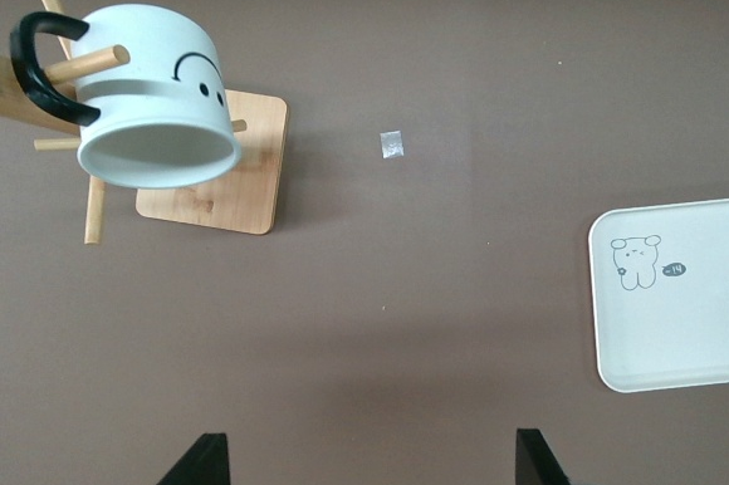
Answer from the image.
In the pointing direction, the distance still to close between the jaws and the small scrap located at (392, 145) is 16.4 inches.
